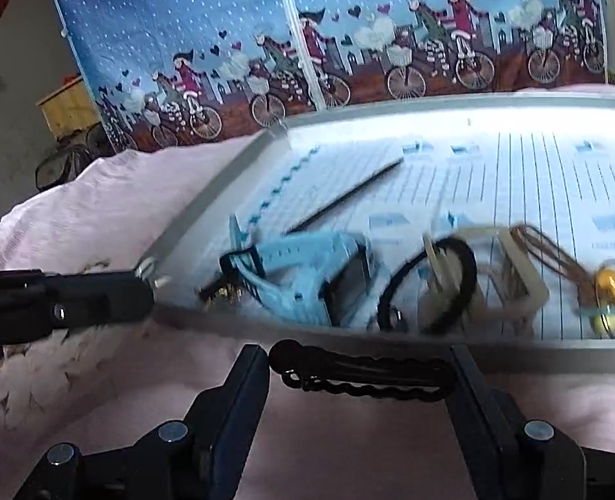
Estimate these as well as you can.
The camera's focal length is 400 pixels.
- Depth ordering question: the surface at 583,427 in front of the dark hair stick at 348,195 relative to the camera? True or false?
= True
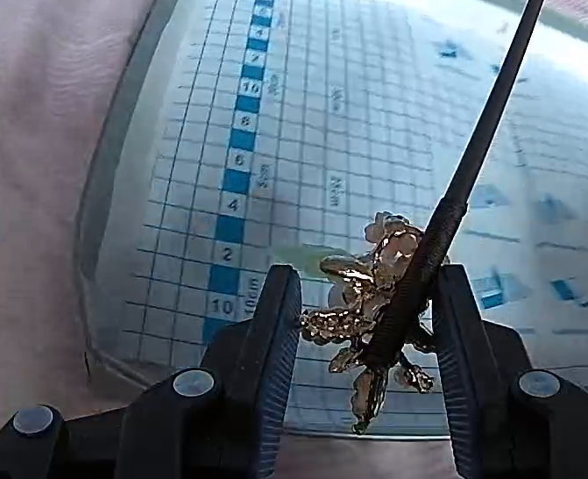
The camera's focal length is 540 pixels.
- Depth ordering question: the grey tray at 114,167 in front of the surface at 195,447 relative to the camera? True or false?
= False
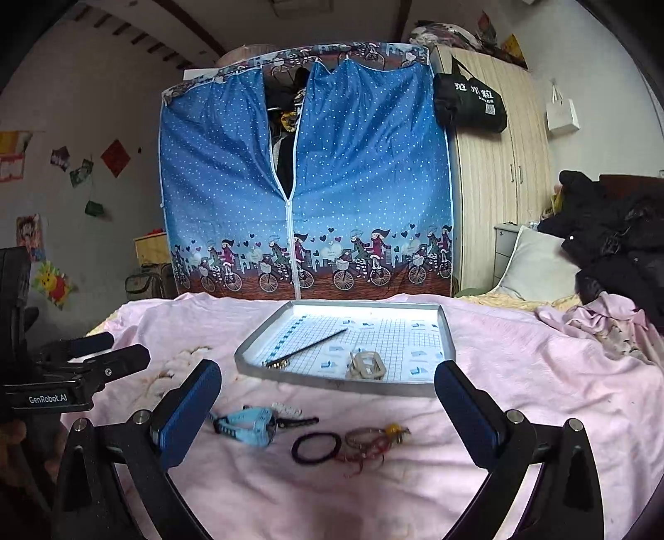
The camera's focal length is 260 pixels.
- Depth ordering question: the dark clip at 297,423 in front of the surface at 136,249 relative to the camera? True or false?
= True
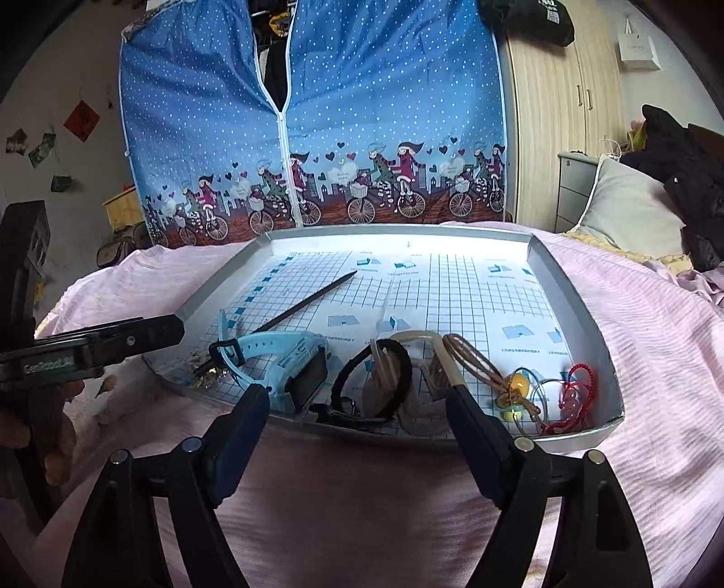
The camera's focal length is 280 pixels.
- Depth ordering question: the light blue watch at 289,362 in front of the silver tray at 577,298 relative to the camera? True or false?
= True
